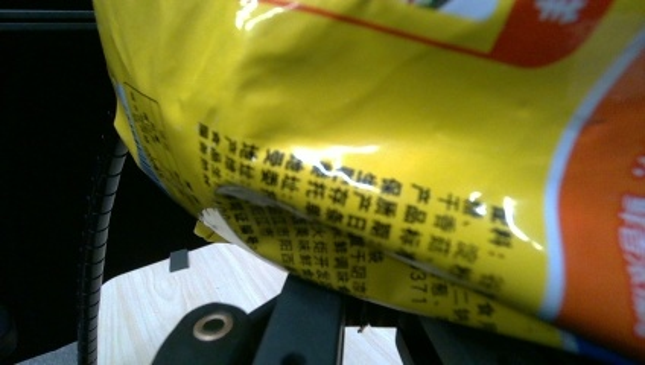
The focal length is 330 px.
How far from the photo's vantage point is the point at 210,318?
0.06 meters

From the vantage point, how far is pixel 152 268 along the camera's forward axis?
1.314ft

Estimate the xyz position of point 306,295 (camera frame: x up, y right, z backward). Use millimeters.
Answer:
(-22, -3, -66)

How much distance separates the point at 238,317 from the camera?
6.3cm

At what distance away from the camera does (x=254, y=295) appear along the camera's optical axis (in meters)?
0.33

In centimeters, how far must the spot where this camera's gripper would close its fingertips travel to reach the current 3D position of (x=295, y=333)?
5.9

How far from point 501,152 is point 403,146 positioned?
0.01 meters

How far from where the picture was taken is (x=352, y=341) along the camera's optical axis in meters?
0.26

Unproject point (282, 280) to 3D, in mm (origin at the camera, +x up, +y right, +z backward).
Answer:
(-104, -42, -352)

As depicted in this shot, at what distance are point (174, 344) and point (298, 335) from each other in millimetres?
22

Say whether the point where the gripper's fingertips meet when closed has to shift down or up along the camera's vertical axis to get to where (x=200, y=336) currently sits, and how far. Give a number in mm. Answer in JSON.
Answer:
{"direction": "down", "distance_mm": 19}

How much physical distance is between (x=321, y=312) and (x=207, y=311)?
0.02 m

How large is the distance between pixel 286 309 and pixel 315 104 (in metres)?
0.04

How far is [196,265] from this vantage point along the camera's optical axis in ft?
1.30

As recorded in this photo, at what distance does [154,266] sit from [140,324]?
4.11 inches

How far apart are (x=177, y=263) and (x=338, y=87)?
41.2 centimetres

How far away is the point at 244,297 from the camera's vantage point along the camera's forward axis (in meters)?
0.33

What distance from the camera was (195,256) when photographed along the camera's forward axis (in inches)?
16.48

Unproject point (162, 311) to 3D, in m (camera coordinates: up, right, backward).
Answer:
(-0.126, -0.158, -0.325)

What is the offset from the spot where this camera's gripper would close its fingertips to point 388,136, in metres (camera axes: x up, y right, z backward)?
(0.016, 0.002, 0.061)

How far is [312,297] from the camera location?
65 millimetres
